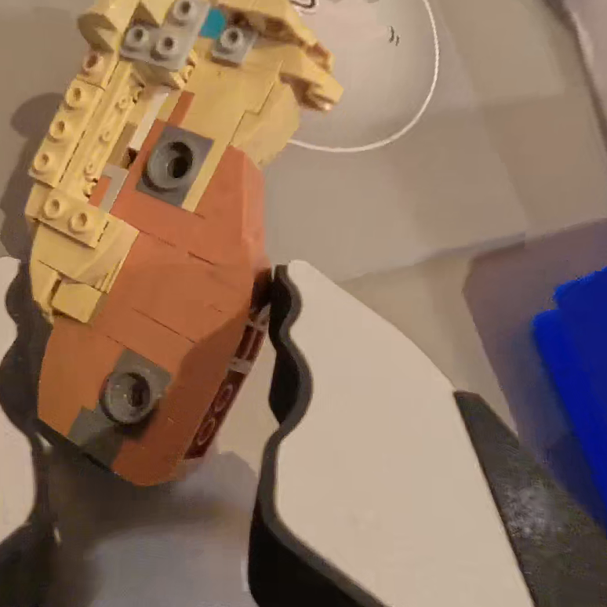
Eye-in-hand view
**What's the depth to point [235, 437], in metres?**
0.17 m

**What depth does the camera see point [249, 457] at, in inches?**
7 in

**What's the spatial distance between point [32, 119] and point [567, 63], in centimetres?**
22 cm

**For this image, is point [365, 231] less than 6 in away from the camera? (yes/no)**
no

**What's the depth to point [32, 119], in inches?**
6 in

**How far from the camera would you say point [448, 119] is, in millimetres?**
245 mm

